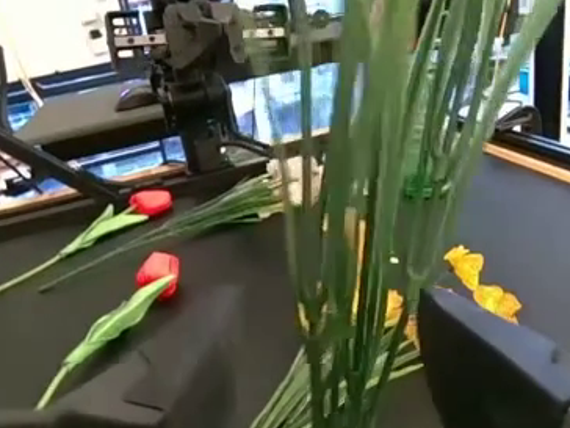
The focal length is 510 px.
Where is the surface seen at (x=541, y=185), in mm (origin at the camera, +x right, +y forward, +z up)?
(275, 543, 30)

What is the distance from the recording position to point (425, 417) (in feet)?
0.92

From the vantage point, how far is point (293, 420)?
276mm

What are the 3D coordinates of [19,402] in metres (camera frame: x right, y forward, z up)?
(-0.183, 0.349, -0.129)

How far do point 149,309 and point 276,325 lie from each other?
0.12 m

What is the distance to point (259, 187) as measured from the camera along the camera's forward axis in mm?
594

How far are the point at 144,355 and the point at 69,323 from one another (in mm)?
406

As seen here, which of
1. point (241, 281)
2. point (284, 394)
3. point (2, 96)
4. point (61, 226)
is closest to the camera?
point (284, 394)

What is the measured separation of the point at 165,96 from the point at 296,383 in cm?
44.4

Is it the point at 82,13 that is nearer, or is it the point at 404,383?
the point at 404,383

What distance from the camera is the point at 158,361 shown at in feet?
0.23

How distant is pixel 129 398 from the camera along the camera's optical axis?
0.200 ft

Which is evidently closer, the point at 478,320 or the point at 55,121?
the point at 478,320

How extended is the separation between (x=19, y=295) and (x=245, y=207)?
0.25 m

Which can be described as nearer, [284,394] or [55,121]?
[284,394]

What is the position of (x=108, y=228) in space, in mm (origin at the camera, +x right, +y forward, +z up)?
(-210, 609, -17)

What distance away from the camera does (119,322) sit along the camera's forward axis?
15.34 inches

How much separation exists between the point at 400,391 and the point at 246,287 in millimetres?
180

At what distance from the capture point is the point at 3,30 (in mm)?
2849

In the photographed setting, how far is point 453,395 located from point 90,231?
585 millimetres

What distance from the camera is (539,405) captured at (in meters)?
0.07

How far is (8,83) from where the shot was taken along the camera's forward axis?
265.9 cm

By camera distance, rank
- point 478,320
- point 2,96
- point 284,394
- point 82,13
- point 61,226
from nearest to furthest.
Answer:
point 478,320 → point 284,394 → point 61,226 → point 2,96 → point 82,13
